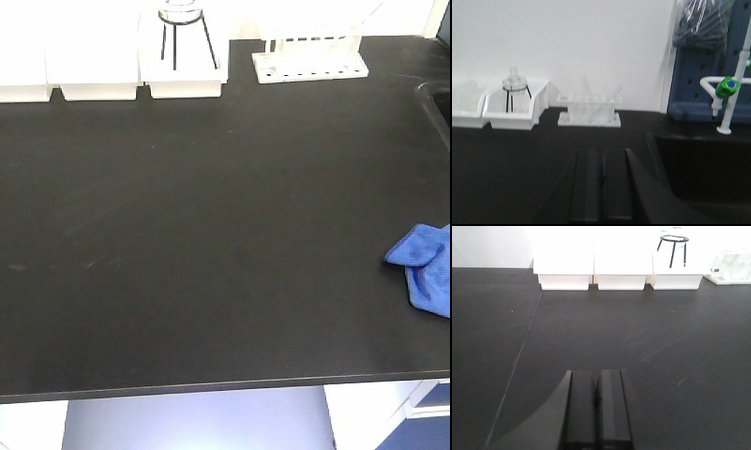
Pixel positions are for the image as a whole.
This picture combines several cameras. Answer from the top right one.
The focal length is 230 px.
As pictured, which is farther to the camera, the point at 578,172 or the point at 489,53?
the point at 489,53

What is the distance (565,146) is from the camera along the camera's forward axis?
2.222ft

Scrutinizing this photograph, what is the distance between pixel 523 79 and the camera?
772 millimetres

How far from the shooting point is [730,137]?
0.75 meters

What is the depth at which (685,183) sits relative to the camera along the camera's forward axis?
2.583 ft

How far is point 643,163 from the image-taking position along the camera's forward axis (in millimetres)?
611

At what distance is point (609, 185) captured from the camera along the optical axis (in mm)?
91

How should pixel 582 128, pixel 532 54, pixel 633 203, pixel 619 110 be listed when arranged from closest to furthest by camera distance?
pixel 633 203
pixel 582 128
pixel 532 54
pixel 619 110

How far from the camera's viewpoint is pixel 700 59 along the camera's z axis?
81.1cm

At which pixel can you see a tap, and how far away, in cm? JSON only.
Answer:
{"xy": [727, 93], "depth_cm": 53.9}

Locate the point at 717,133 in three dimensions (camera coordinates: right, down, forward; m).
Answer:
(0.386, 0.096, 0.769)

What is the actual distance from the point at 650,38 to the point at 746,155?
492 mm

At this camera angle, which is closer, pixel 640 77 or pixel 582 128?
pixel 582 128

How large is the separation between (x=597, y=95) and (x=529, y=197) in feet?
1.46

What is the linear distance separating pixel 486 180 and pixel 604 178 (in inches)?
21.17

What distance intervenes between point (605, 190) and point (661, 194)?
2.1 centimetres

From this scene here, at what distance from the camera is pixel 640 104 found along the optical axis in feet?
3.03

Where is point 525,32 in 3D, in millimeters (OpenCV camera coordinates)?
(-262, -250, 815)
